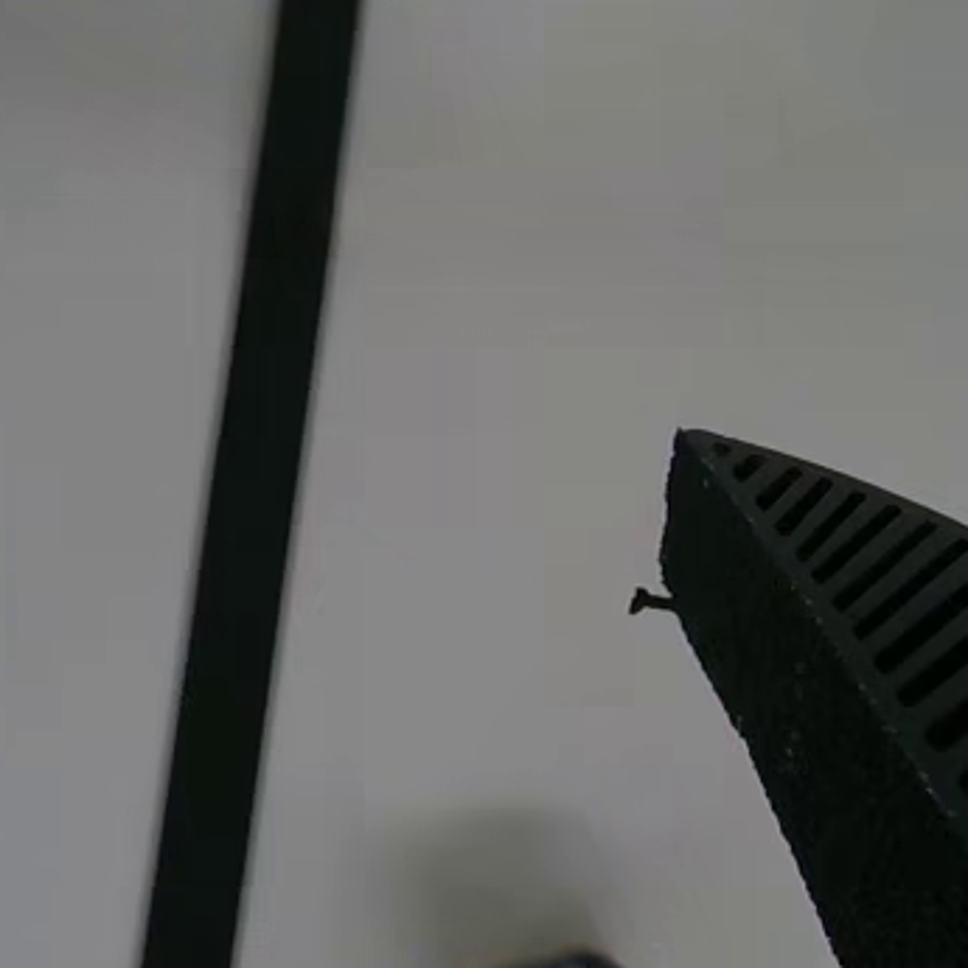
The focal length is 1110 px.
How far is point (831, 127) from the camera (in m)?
0.329
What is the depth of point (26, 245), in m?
0.284
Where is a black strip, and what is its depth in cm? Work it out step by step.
Pixel: (206, 831)
Endpoints: (211, 477), (297, 489)
Size in pixels = sqrt((297 - 211)^2 + (489 - 477)^2) = 87 px
True size: about 2.3 cm
Depth = focal length * true size / size in pixels = 1110 * 2.3 / 87 = 29.3 cm
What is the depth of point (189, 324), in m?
0.290
